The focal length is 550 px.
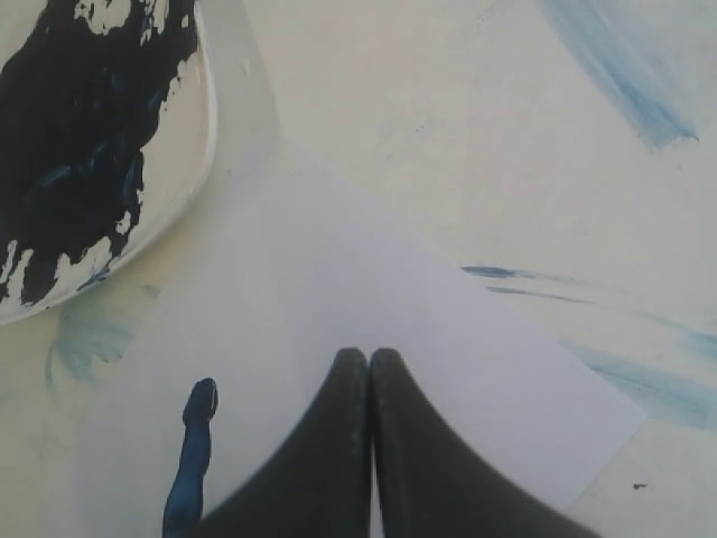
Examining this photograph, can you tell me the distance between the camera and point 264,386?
9.79 inches

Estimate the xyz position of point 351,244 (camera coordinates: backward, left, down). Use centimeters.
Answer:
(-23.3, 0.2, 0.0)

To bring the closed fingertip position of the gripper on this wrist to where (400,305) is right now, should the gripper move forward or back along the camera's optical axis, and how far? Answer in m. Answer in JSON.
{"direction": "forward", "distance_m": 0.100}

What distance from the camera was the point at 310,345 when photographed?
0.24 meters

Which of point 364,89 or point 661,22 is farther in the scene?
point 364,89

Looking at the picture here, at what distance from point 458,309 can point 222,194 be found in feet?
0.43

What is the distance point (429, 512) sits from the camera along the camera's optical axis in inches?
2.42

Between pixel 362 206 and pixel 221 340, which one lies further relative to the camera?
pixel 221 340

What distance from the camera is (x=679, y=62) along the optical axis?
182 millimetres

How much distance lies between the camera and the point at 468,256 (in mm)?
209

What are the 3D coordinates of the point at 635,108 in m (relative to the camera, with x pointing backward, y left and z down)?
(-0.187, -0.093, -0.045)

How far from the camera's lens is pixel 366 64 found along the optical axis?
23.7 centimetres

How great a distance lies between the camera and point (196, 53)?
0.27 m

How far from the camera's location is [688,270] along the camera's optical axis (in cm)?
17.6

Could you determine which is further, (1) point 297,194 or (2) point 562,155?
(1) point 297,194

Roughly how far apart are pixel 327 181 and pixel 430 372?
3.63 inches

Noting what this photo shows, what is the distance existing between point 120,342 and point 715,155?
0.913 ft

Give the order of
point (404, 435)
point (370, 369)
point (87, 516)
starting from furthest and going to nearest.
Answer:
1. point (87, 516)
2. point (370, 369)
3. point (404, 435)

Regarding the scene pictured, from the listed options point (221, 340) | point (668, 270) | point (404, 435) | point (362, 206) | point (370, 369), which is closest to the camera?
point (404, 435)

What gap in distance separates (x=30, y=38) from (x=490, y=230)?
31.4cm

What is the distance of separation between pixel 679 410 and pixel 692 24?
12.4 centimetres

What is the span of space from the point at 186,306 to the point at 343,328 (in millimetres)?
90

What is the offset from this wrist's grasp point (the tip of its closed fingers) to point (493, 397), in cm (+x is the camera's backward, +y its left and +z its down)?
(-8.0, -4.8, 2.2)

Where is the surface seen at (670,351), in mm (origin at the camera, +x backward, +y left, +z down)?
(-176, -99, 34)

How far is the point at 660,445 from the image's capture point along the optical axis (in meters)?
0.18

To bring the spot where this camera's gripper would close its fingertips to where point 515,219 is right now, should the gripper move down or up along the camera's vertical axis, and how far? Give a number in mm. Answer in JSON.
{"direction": "up", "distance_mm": 43}

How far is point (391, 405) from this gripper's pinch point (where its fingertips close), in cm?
3.1
